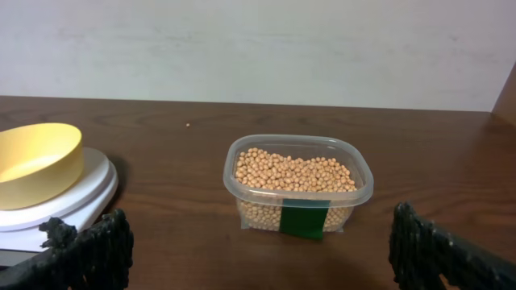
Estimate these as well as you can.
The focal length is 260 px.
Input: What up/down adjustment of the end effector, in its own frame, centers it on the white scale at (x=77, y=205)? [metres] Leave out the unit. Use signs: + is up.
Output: -0.111
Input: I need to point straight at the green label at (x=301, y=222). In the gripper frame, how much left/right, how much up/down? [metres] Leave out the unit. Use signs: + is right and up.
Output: [+0.048, -0.121]
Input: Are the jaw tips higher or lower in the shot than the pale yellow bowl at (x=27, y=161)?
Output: Lower.
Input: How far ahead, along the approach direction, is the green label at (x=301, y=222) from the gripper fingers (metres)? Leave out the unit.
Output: 0.147
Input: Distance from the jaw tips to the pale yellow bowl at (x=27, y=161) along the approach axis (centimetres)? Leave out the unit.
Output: 20.9
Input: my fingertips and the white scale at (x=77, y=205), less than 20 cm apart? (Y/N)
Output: N.
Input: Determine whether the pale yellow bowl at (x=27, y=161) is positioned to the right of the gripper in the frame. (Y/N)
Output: N.
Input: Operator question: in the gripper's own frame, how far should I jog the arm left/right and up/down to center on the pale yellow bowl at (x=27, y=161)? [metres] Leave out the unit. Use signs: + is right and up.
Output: [-0.284, -0.083]
